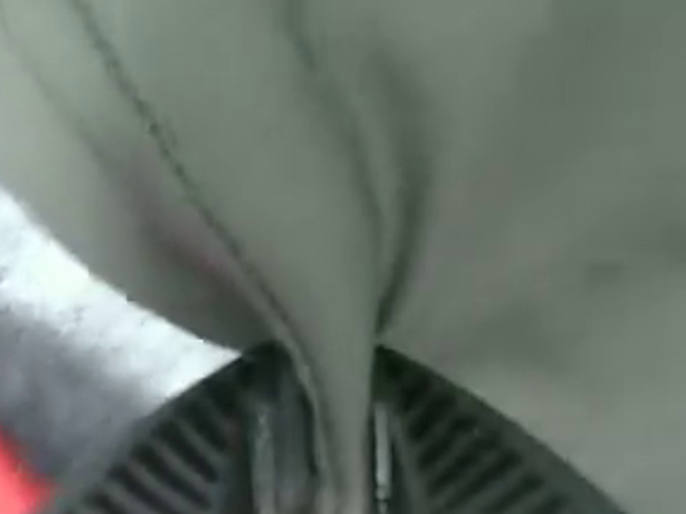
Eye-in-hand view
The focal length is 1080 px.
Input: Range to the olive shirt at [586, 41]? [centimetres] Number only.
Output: 16.7
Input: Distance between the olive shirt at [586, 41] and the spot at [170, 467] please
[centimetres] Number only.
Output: 9.8
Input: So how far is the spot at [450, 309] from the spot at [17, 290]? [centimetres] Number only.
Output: 7.8
